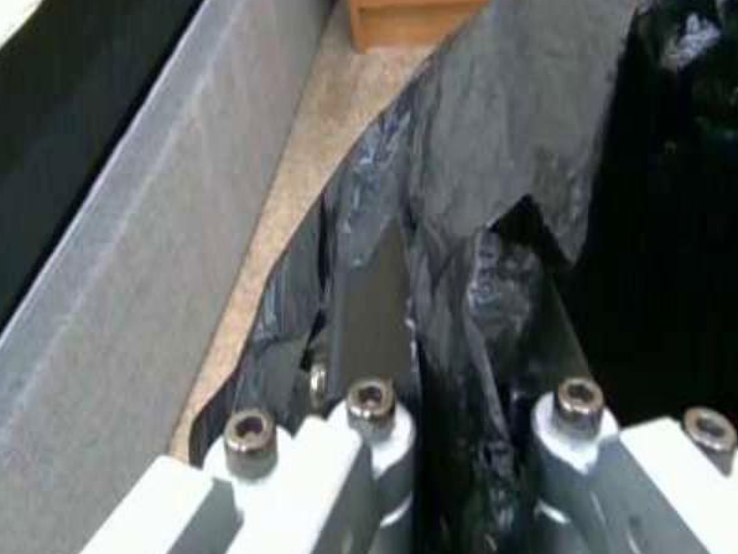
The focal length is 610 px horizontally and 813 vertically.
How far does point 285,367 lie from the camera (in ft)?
0.43

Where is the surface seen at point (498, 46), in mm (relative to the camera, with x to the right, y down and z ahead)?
(29, -39, 135)

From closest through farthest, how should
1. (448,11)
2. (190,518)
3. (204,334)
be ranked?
(190,518), (204,334), (448,11)

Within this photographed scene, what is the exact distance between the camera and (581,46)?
12.8cm

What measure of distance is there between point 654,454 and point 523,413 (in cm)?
2.2

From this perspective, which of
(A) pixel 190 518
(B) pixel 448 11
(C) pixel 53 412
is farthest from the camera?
(B) pixel 448 11

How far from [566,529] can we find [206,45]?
614 mm

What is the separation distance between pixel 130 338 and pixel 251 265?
195mm

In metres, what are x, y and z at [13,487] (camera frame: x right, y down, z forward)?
(-0.242, 0.107, 0.414)

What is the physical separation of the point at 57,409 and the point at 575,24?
1.423ft

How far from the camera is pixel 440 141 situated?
0.437 ft

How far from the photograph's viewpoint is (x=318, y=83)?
0.87 m

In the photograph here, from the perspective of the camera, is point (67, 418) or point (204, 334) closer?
point (67, 418)

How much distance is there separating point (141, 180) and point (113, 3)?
122 millimetres

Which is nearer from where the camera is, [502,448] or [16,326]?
[502,448]

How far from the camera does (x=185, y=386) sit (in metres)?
0.60

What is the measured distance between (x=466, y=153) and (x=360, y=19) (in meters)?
0.79

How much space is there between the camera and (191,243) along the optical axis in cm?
59.7

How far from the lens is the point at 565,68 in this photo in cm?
12.5

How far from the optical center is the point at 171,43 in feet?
2.04

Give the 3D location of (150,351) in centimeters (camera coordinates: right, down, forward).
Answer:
(-19.6, 5.0, 54.4)

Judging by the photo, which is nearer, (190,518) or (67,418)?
(190,518)

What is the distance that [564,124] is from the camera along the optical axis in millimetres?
118
